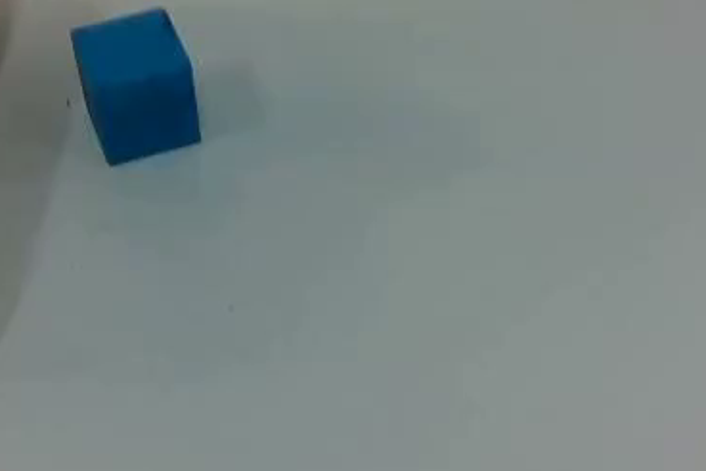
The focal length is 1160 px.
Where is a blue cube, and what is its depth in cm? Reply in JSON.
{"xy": [136, 77], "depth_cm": 54.4}
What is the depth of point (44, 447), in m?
0.472
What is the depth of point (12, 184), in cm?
57.4
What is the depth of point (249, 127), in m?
0.594
